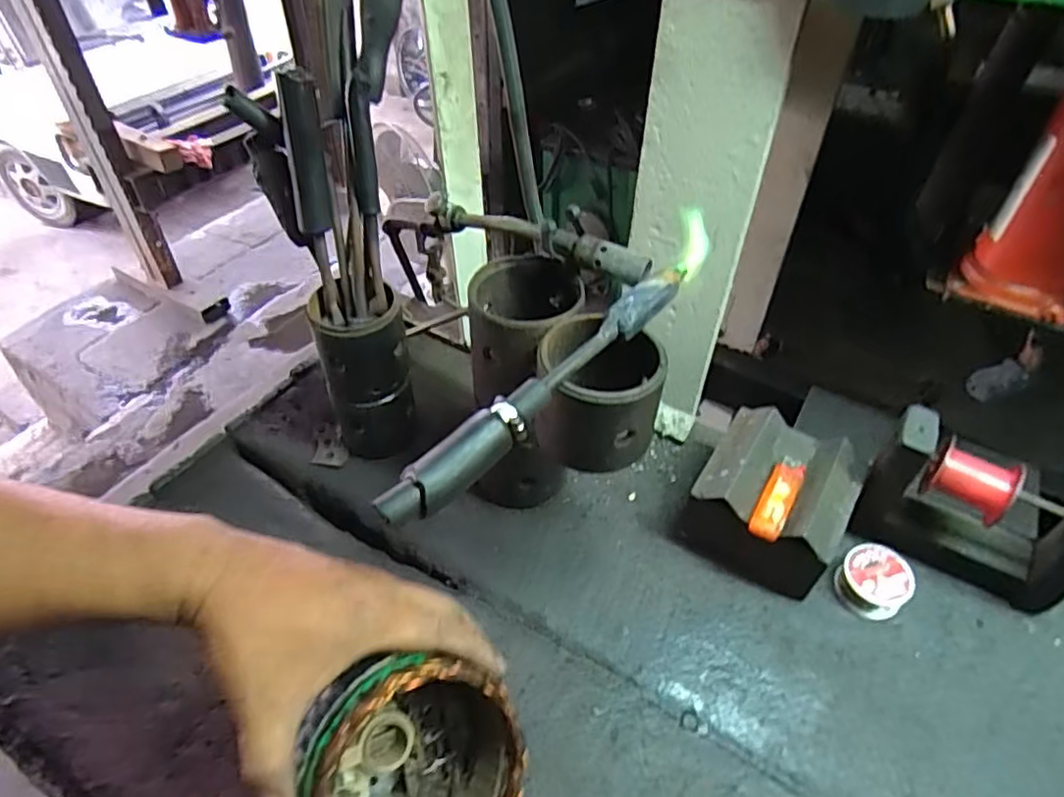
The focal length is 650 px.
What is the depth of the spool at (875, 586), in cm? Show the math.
Endpoints: (834, 583), (916, 583)
Actual size ≈ 7.1 cm
Apparent size = 916 − 834 = 82 px
Depth = focal length × actual size / apparent size = 650 × 7.1 / 82 = 56.3 cm
